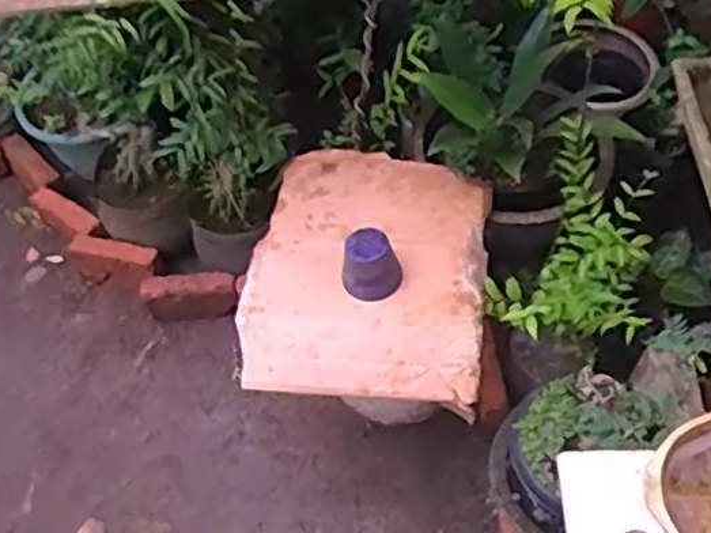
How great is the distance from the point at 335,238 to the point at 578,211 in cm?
43.2

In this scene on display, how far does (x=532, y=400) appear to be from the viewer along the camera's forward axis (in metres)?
1.279

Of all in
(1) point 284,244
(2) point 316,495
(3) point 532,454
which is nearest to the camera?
(3) point 532,454

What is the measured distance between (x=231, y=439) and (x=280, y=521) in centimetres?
19.0

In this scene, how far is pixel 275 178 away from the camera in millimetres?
1566

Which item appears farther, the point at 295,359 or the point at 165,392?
the point at 165,392

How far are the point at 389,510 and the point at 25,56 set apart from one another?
46.16 inches

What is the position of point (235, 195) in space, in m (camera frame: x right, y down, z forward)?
(-0.246, -0.147, 1.683)

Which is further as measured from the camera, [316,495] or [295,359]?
[316,495]

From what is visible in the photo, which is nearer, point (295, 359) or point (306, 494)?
point (295, 359)

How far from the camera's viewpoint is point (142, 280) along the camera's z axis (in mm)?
1757

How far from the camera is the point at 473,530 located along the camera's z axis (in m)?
1.497

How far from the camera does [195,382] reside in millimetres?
1711

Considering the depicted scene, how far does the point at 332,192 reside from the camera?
146.1 cm

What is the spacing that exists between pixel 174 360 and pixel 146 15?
0.765 metres

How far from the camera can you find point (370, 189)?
1460mm

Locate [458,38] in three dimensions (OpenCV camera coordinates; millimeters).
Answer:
(201, -442, 1583)

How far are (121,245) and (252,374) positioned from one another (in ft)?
2.064

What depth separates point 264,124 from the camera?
1632 mm

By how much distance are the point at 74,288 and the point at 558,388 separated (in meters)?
1.127

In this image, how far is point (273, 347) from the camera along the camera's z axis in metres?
1.336

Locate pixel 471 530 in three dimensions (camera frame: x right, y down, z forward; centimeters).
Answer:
(21.3, 48.7, 149.9)

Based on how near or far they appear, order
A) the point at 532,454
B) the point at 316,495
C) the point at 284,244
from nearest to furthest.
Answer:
the point at 532,454, the point at 284,244, the point at 316,495
